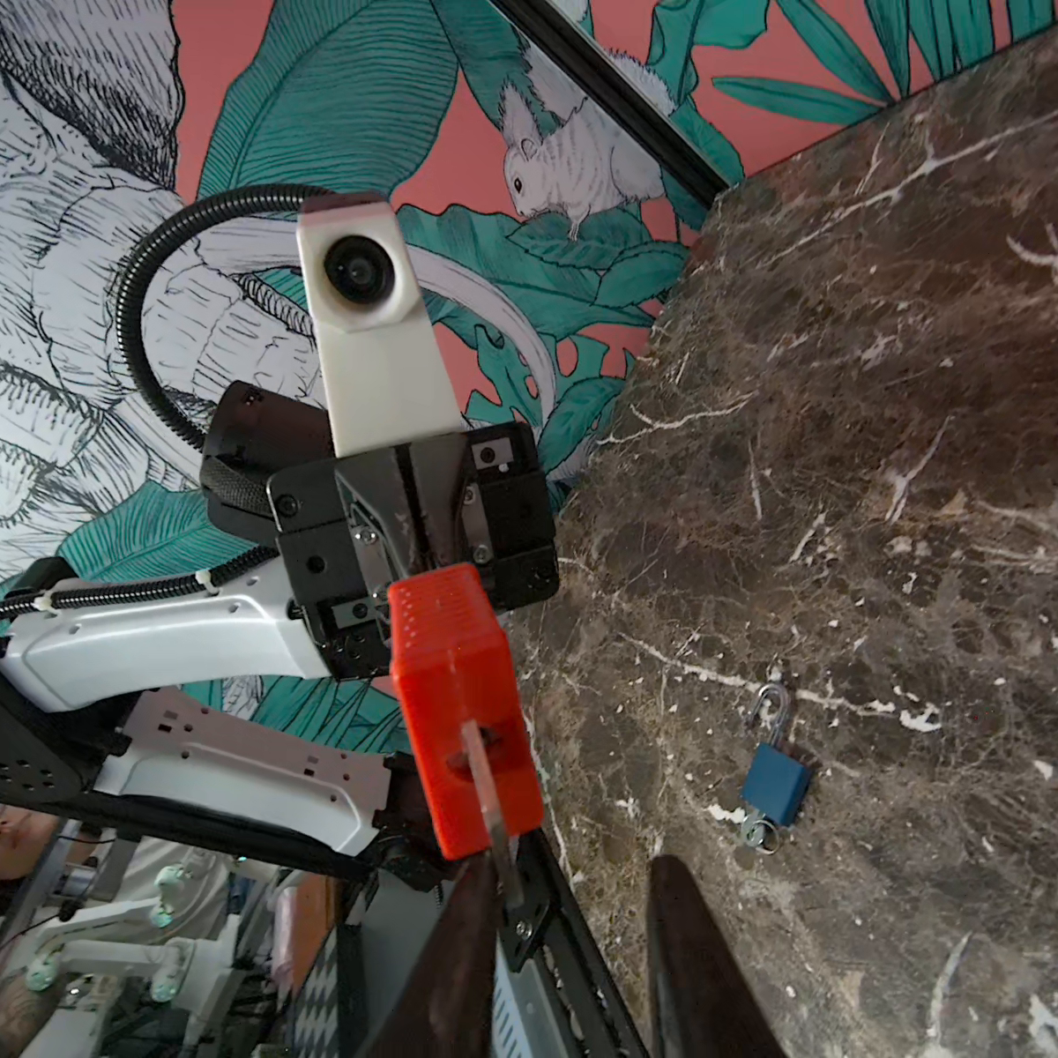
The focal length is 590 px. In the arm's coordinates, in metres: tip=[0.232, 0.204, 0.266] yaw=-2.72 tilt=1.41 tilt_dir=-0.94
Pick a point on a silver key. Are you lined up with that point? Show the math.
Silver key: at (491, 795)
Spot straight below the gripper: right of the picture
Gap right in the picture ≈ -0.004 m
Gap up in the picture ≈ 0.011 m
Picture right, in the arm's axes = (cos(yaw), sin(yaw)) = (cos(-2.72), sin(-2.72)) = (-0.912, -0.409)
Picture up, in the arm's axes = (-sin(yaw), cos(yaw)) = (0.409, -0.912)
Move = gap right * picture right + gap up * picture up = -0.004 * (-0.912, -0.409) + 0.011 * (0.409, -0.912) = (0.008, -0.008) m
Goal = tip + move = (0.232, 0.204) + (0.008, -0.008) = (0.240, 0.196) m
Length of the move = sqrt(0.008^2 + (-0.008)^2) = 0.011 m
Lined up (within 0.02 m)? 0.011 < 0.02, so yes
